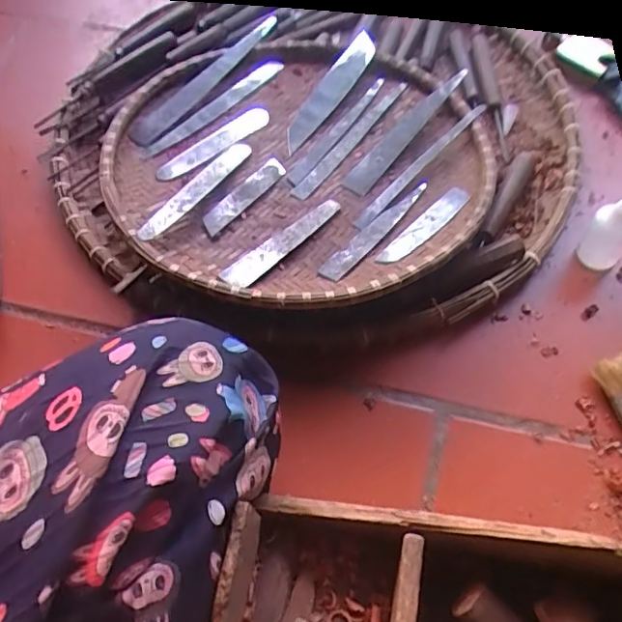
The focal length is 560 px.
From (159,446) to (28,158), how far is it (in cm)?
41.4

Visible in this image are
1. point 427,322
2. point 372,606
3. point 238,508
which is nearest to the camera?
point 238,508

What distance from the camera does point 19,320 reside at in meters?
0.497

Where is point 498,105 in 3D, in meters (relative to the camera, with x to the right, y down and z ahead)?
(0.194, -0.211, 0.577)

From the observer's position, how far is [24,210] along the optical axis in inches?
23.99

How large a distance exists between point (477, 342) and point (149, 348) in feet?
0.886

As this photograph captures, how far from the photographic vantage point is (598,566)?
1.063ft

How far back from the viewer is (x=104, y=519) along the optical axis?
0.269m

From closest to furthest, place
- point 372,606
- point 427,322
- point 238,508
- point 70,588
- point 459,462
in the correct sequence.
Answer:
point 70,588 < point 238,508 < point 372,606 < point 459,462 < point 427,322

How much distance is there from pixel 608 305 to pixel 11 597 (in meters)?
0.468

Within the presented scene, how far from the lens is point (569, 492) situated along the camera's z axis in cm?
40.2

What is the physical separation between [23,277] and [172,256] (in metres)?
0.325

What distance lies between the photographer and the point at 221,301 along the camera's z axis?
0.422 metres

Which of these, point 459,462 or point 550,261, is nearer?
point 459,462

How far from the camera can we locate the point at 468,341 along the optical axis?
46.2cm

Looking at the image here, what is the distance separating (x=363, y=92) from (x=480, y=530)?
0.417m

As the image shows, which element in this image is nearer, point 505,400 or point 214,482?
point 214,482

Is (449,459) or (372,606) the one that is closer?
(372,606)

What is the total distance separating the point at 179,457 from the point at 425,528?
14.1 centimetres

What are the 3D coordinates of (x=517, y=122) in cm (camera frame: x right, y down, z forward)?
(20.9, -19.2, 56.8)

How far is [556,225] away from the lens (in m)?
0.492

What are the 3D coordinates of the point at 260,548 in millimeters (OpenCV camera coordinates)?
(-31, 146, 344)

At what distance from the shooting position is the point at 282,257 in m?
0.455
